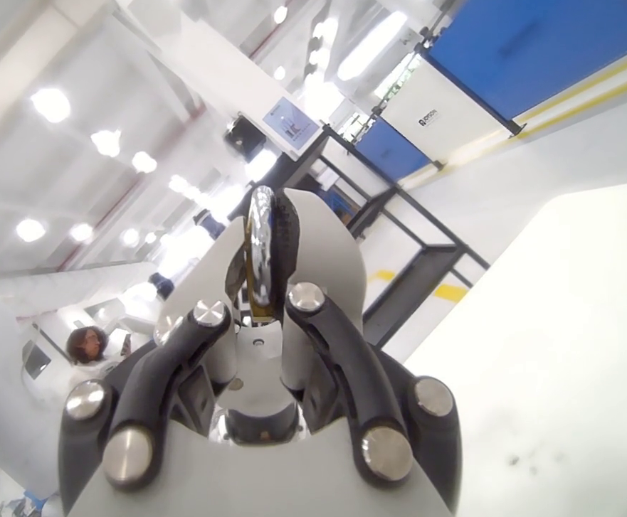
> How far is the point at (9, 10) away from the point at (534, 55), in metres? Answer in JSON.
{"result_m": 4.09}
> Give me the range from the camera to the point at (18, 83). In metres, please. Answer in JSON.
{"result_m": 2.49}
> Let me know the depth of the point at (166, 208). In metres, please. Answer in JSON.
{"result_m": 5.85}
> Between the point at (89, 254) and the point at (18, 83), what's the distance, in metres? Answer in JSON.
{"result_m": 3.64}
